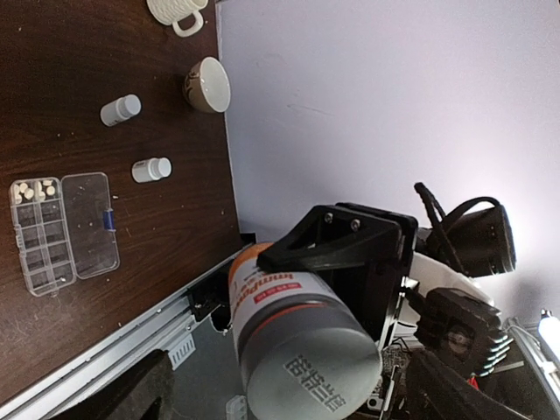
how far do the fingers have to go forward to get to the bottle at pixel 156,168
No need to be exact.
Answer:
About 32 centimeters.
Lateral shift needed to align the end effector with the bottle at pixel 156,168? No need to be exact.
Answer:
20 centimeters left.
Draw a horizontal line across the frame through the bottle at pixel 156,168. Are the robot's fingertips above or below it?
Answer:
Below.
